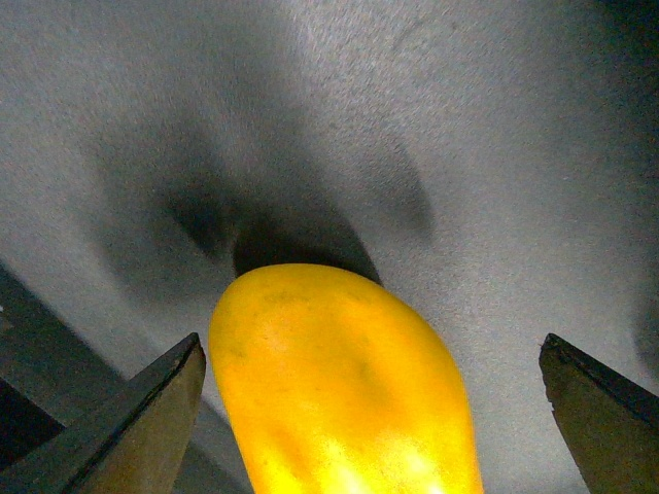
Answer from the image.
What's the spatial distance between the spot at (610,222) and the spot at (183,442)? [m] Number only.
0.136

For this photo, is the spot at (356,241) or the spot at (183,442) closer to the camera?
spot at (183,442)

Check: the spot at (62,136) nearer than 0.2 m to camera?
yes

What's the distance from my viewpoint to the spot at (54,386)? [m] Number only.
0.126

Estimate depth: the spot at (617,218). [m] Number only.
0.128

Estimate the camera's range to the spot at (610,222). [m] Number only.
0.128

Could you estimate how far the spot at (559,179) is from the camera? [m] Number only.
0.119

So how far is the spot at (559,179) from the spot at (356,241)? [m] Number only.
0.062

